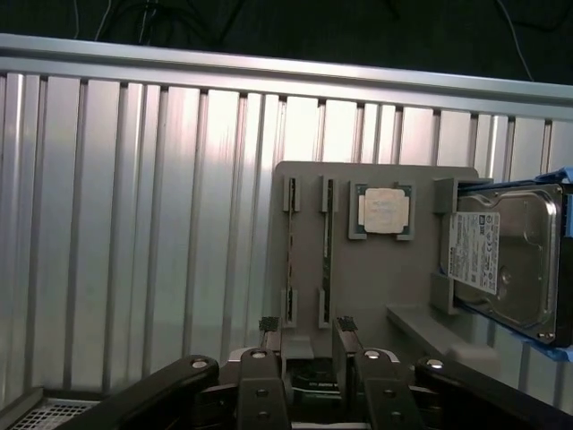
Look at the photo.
[request] how far away is the hard drive @ (501,260) from the camera in this shot
[centimetres] Leave out the unit.
[reply] 25.5
[request] how far away is the silver processor @ (385,210) from the camera in this shot
[centimetres] Leave out the unit.
[reply] 34.0
[request] how far away is pixel (554,43) from the camera in this shot
[centimetres] Leave out the unit.
[reply] 123.8
[request] how far away is pixel (150,203) from the camera in this shot
[centimetres] Leave out the unit.
[reply] 35.3
[request] how far away is pixel (297,30) from the camera in this shot
[centimetres] Leave out the unit.
[reply] 117.9
[request] how far away is pixel (380,69) from the camera in this shot
[centimetres] Leave out the unit.
[reply] 35.8
